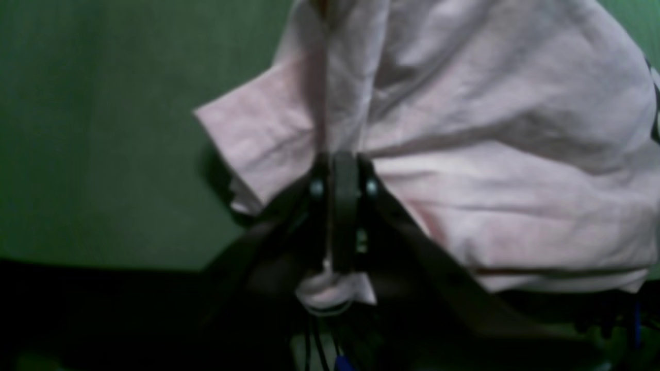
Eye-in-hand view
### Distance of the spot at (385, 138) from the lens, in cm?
It's 13.2cm away.

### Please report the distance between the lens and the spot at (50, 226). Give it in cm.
Around 10.3cm.

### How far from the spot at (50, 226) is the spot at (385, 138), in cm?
About 13.9cm.

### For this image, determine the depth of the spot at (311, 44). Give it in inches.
Close to 4.8in.

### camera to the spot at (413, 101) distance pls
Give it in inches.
That's 5.2in.

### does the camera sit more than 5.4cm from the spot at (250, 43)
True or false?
True.

